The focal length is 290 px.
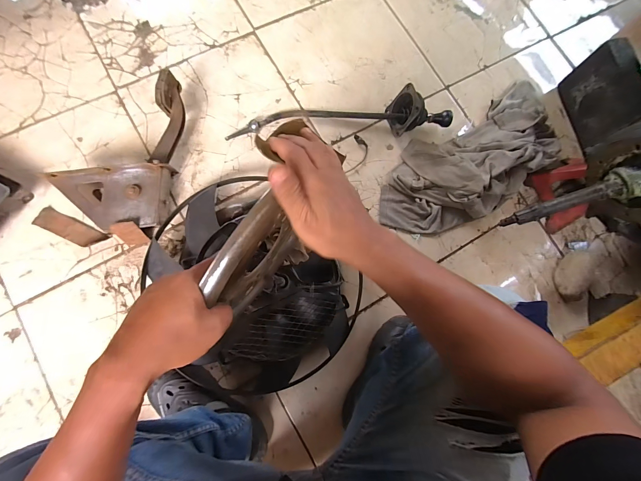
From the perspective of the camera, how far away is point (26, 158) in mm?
689

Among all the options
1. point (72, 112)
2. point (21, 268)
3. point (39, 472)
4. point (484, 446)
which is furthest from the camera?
point (72, 112)

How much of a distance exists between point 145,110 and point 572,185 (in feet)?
3.71

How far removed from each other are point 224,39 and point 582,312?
3.817 feet

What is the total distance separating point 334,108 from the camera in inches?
30.57

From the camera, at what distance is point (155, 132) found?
73.4cm

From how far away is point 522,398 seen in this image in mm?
240

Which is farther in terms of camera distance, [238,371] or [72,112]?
[72,112]

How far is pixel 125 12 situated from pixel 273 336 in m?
0.93

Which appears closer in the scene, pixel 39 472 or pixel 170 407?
pixel 39 472

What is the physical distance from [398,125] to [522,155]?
314mm

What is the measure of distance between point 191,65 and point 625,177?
0.96 meters

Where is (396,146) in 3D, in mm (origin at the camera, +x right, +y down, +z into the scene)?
(204, -253, 780)

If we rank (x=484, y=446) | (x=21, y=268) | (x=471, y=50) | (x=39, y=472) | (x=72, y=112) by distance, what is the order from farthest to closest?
(x=471, y=50) > (x=72, y=112) > (x=21, y=268) > (x=484, y=446) > (x=39, y=472)

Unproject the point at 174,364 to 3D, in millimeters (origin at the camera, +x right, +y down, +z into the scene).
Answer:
(-122, 103, 241)

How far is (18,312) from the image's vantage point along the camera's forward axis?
2.060ft

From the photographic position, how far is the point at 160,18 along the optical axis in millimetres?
772

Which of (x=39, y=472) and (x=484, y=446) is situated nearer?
(x=39, y=472)

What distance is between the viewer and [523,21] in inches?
33.97

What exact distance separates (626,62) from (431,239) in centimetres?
58.9

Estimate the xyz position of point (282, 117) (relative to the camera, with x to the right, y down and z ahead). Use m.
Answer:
(-0.099, -0.323, 0.759)

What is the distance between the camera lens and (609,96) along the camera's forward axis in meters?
0.70

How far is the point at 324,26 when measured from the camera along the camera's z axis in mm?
804
